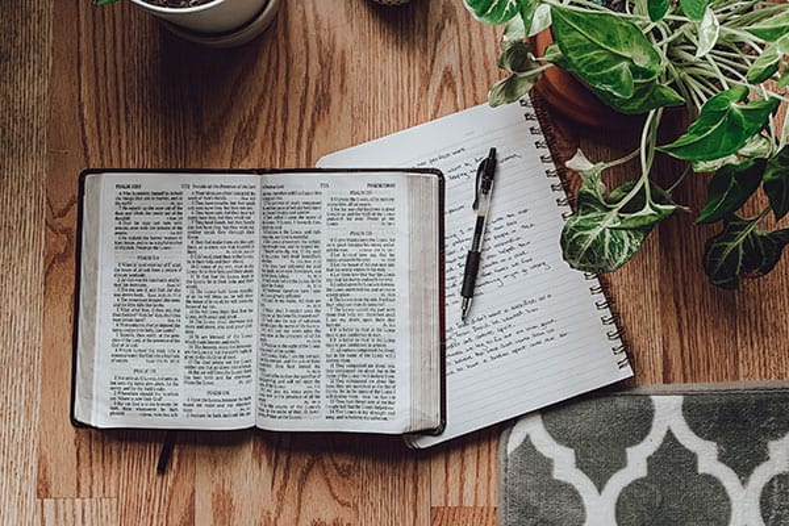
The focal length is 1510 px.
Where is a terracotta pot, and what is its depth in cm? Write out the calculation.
Position in the image: (576, 95)
Endpoints: (530, 42), (626, 129)
Apparent span = sqrt((626 - 530)^2 + (129 - 42)^2) = 130 px
True span ≈ 10.3 cm
Distance from the camera = focal length * true span / apparent span = 1510 * 10.3 / 130 = 119.6 cm
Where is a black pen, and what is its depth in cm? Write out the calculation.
Position in the image: (478, 229)
Endpoints: (463, 321), (491, 149)
Apparent span = sqrt((491 - 463)^2 + (321 - 149)^2) = 174 px
True span ≈ 14.2 cm
Distance from the camera = focal length * true span / apparent span = 1510 * 14.2 / 174 = 123.2 cm
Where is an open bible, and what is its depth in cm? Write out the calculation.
Position in the image: (259, 301)
Endpoints: (78, 301), (443, 299)
Apparent span = sqrt((443 - 78)^2 + (301 - 299)^2) = 365 px
True span ≈ 29.8 cm
Distance from the camera = focal length * true span / apparent span = 1510 * 29.8 / 365 = 123.3 cm
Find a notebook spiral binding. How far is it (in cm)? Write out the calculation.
Position in the image: (564, 215)
Endpoints: (525, 99), (627, 364)
Apparent span = sqrt((627 - 525)^2 + (364 - 99)^2) = 284 px
True span ≈ 23.2 cm
Distance from the camera = focal length * true span / apparent span = 1510 * 23.2 / 284 = 123.4 cm
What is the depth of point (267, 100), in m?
1.25
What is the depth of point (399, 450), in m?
1.24
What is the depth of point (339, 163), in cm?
124.2
